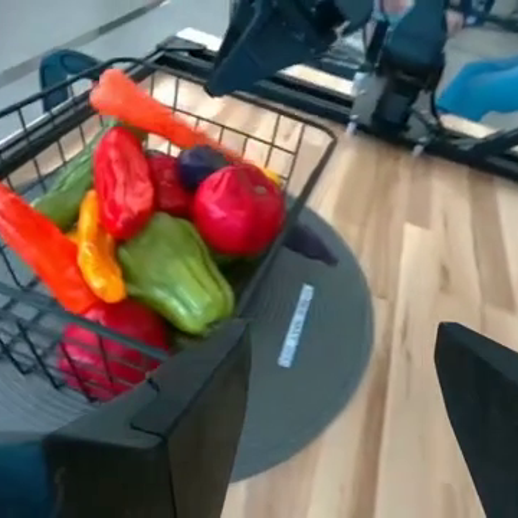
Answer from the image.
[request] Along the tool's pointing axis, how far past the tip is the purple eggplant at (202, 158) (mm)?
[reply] 272 millimetres
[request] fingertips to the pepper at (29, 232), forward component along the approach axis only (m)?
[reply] 0.20 metres
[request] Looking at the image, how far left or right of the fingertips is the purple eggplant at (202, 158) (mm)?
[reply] left: 95 millimetres
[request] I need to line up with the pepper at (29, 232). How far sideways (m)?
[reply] left: 0.20 metres
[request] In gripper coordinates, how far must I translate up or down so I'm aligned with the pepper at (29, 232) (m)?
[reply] down: 0.03 metres
